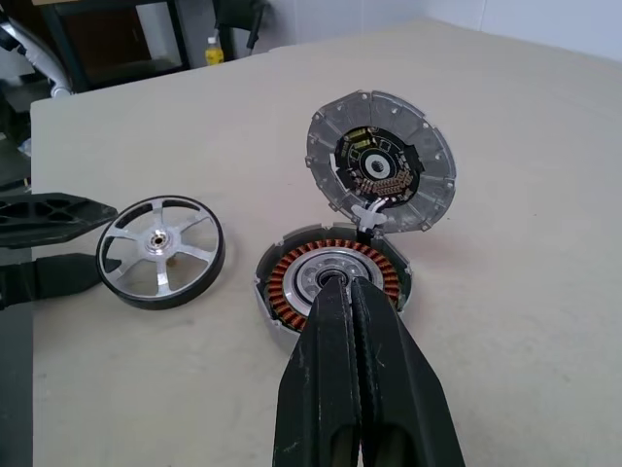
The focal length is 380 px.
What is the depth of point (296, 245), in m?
0.256
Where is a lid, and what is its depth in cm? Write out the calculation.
Position in the image: (383, 167)
Opposite edges: (346, 96), (416, 230)
Size in pixels = sqrt((416 - 346)**2 + (230 - 96)**2) = 151 px
Physical size ~ 8.8 cm
Distance = focal length * physical size / size in pixels = 380 * 8.8 / 151 = 22.1 cm
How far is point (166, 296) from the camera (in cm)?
24.1
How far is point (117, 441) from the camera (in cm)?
18.6
